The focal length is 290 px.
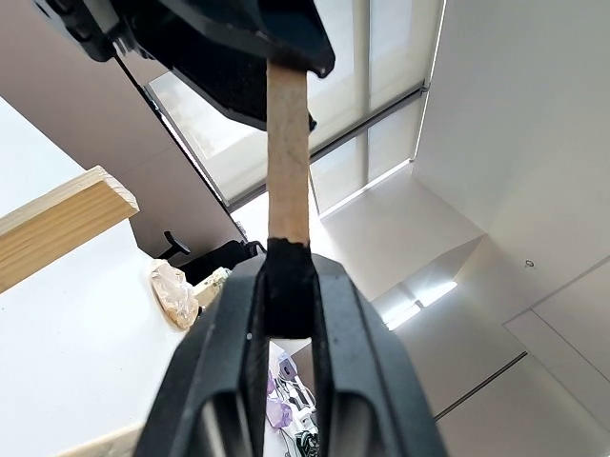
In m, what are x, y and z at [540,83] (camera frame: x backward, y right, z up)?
(-1.528, 1.296, 0.862)

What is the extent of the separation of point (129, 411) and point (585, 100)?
214.2cm

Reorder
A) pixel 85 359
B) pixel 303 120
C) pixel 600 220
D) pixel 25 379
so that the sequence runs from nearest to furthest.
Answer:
pixel 303 120 < pixel 25 379 < pixel 85 359 < pixel 600 220

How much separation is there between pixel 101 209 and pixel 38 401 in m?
0.269

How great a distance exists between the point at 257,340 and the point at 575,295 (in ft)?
8.839

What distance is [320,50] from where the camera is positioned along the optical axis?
0.103 metres

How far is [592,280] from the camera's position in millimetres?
1806

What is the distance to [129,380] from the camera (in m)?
0.452

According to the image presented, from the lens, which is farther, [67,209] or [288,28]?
[67,209]

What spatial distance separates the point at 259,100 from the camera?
141 mm

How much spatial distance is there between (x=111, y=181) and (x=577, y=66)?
203.8 centimetres

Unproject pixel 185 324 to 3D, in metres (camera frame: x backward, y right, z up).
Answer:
(-0.728, -0.282, -0.199)

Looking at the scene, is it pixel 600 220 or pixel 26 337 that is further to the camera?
pixel 600 220

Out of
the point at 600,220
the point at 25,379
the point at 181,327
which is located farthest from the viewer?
the point at 600,220

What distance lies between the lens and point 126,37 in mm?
144

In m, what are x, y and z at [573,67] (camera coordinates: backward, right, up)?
(-1.368, 1.332, 0.860)

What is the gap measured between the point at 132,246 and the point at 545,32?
206.0 cm

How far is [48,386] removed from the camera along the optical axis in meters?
0.323

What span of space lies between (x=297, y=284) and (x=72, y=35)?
161mm

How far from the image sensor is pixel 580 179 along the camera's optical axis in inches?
62.80

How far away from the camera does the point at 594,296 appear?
6.044 ft

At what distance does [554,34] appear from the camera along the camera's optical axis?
1.367 meters

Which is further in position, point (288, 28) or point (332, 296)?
point (288, 28)
